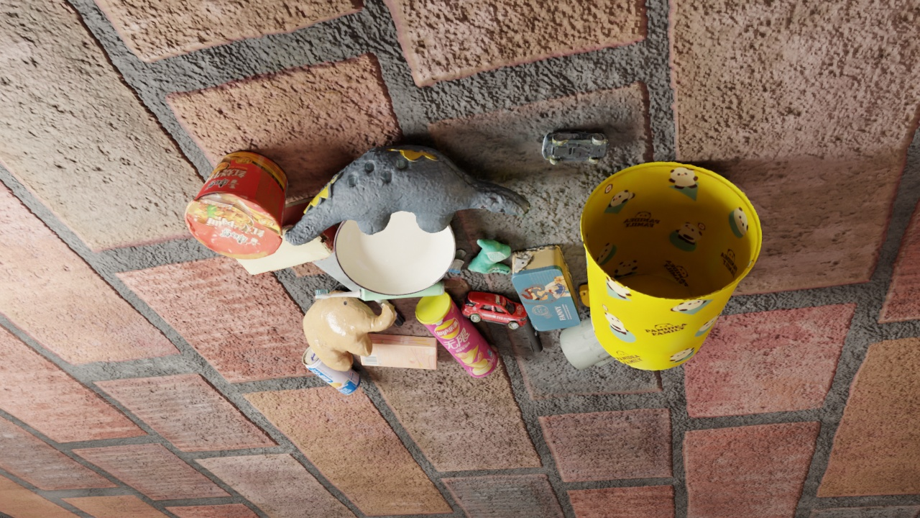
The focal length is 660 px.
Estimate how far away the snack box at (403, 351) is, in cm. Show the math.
Edges: (360, 357), (436, 361)
True size across the line of sight: about 15.6 cm
Size in pixels = sqrt((436 - 360)^2 + (361 - 357)^2) = 76 px
Depth = focal length * true size / size in pixels = 660 * 15.6 / 76 = 135.5 cm
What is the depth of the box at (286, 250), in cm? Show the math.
Edges: (308, 201), (244, 268)
True size across the line of sight: about 14.9 cm
Size in pixels = sqrt((308 - 244)^2 + (268 - 201)^2) = 93 px
Depth = focal length * true size / size in pixels = 660 * 14.9 / 93 = 105.7 cm
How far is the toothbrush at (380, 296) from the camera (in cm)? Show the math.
Edges: (314, 297), (444, 289)
True size across the line of sight: about 22.7 cm
Size in pixels = sqrt((444 - 314)^2 + (297 - 289)^2) = 130 px
Depth = focal length * true size / size in pixels = 660 * 22.7 / 130 = 115.2 cm
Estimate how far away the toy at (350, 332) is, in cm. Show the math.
Edges: (302, 321), (395, 321)
True size across the line of sight: about 16.9 cm
Size in pixels = 395 - 302 = 93 px
Depth = focal length * true size / size in pixels = 660 * 16.9 / 93 = 119.9 cm
